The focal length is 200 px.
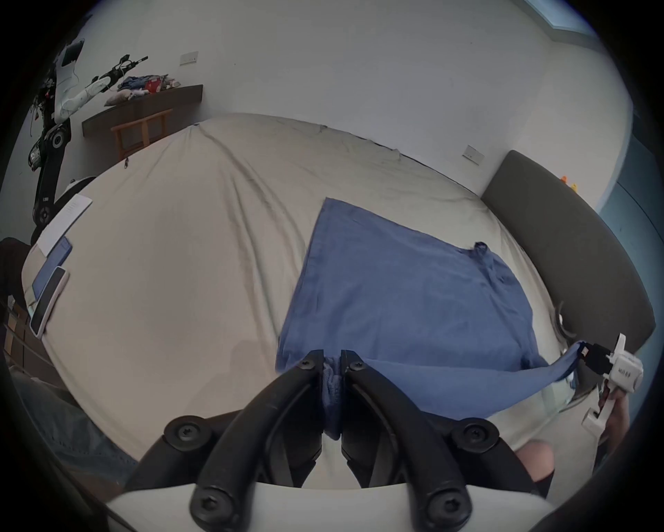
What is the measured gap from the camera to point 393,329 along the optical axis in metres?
0.270

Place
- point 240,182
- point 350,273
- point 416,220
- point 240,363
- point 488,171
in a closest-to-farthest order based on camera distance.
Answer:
point 240,363 < point 350,273 < point 240,182 < point 416,220 < point 488,171

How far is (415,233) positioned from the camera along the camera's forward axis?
0.465 meters

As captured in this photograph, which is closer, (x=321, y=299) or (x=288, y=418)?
(x=288, y=418)

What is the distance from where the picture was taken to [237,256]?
0.914 ft

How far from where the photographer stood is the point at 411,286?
339mm

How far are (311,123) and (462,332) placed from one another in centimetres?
131.6

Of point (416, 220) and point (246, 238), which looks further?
point (416, 220)

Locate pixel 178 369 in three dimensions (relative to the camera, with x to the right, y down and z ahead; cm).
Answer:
(-17.6, 11.8, 16.0)

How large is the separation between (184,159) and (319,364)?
26.82 inches

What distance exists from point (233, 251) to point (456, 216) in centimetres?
76.1

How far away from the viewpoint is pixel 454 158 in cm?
108.5

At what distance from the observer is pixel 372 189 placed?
0.566 m

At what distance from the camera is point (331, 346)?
0.747ft

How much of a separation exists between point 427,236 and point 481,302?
8.56 inches

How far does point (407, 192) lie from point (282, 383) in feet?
2.354

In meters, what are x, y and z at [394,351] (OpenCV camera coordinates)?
(0.086, 0.117, 0.247)

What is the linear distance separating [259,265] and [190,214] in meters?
0.190

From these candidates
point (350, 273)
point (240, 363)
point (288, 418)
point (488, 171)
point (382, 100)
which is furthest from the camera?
point (488, 171)

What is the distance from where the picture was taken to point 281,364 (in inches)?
7.85

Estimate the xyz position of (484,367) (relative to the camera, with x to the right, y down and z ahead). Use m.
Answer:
(0.277, 0.183, 0.259)

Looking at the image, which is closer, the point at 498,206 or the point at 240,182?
the point at 240,182

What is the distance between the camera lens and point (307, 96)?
924 millimetres
